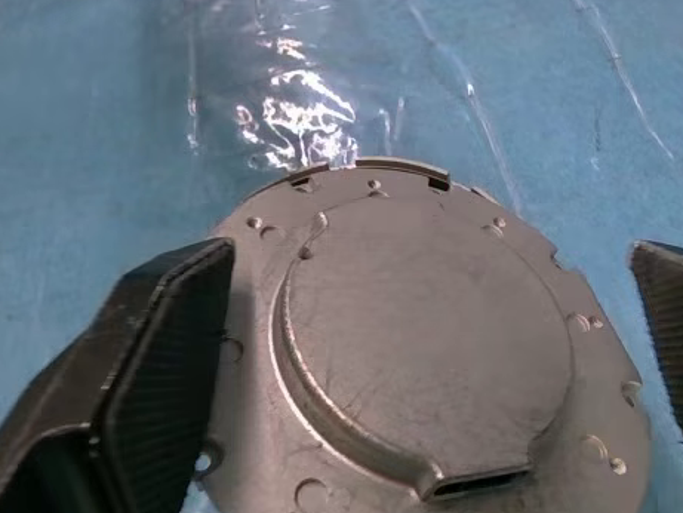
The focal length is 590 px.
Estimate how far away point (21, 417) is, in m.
0.06
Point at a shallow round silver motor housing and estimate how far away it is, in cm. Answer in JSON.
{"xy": [427, 389], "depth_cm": 8.4}
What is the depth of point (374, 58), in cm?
24.8
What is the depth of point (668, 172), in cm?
19.5
